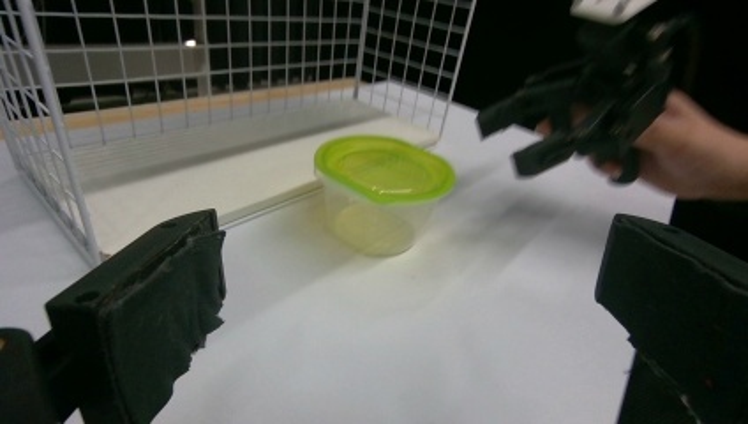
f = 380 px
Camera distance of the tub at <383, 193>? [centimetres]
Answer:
Its depth is about 25.3 cm.
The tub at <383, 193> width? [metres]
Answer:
It measures about 0.088 m.
